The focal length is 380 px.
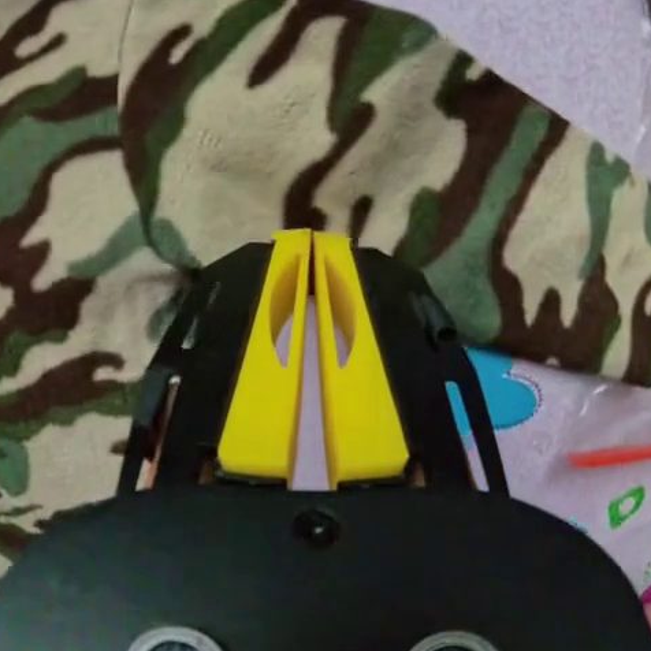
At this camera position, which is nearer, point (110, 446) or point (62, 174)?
point (62, 174)

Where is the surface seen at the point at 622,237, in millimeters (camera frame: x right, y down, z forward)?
(173, -40, 179)

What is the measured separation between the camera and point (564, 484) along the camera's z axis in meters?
0.229

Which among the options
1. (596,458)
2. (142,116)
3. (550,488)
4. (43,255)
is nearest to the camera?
(142,116)

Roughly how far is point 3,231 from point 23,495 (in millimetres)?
183

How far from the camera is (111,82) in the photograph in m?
0.142

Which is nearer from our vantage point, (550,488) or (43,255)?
(43,255)

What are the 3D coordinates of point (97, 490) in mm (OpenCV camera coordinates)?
(-137, 110, 208)

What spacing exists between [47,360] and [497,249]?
0.814 feet

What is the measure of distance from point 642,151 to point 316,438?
256 millimetres

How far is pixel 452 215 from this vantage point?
0.171m

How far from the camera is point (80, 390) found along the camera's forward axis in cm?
18.9

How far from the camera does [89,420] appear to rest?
0.194m

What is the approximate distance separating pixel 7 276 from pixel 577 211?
0.318 m

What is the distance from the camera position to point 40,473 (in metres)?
0.206

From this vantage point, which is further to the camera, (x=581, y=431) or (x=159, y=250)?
(x=581, y=431)

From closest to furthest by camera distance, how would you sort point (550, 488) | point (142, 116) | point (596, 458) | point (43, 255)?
point (142, 116) → point (43, 255) → point (596, 458) → point (550, 488)

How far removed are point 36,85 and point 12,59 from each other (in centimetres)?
3.0

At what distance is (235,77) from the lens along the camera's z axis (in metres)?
0.137

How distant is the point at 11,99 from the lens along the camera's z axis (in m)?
0.142

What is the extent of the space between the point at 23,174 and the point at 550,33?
0.306m

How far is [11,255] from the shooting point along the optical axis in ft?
0.549

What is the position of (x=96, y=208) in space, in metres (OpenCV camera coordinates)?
(-0.110, -0.050, 0.157)
